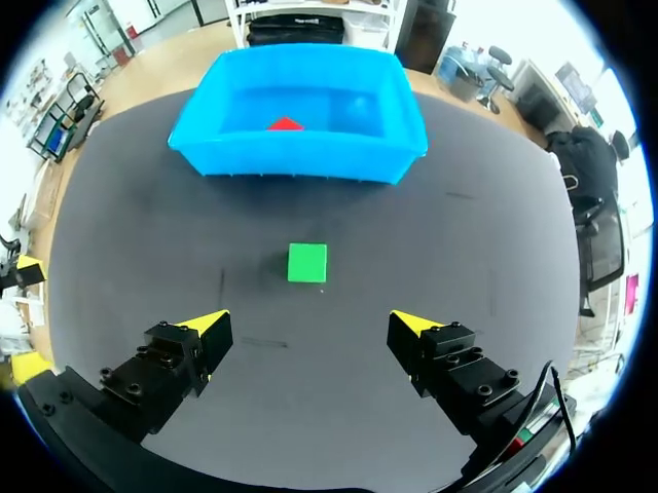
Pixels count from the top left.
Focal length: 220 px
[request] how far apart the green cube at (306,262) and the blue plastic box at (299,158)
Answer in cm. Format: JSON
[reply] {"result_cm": 9.1}
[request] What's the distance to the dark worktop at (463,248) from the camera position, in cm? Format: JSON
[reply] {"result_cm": 20.2}
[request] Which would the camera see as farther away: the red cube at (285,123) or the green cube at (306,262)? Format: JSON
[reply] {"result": "red cube"}
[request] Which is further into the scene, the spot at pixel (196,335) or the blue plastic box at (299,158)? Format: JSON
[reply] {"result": "blue plastic box at (299,158)"}
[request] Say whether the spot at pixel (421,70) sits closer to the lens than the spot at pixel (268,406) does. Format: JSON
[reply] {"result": false}
